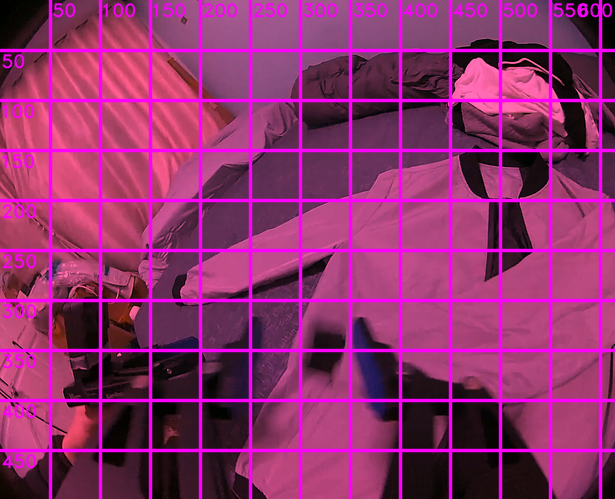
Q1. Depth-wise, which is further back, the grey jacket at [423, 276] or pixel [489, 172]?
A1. pixel [489, 172]

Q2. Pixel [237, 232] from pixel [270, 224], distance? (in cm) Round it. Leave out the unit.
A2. 13

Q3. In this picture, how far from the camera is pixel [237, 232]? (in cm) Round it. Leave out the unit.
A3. 65

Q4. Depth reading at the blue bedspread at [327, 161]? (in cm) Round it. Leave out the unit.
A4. 64

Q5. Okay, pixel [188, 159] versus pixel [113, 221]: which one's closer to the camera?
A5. pixel [113, 221]

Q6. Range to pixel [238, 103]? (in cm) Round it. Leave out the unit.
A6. 137

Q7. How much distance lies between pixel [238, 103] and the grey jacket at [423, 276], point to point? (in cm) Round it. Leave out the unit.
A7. 173

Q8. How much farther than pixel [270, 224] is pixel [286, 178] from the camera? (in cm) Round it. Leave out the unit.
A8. 12

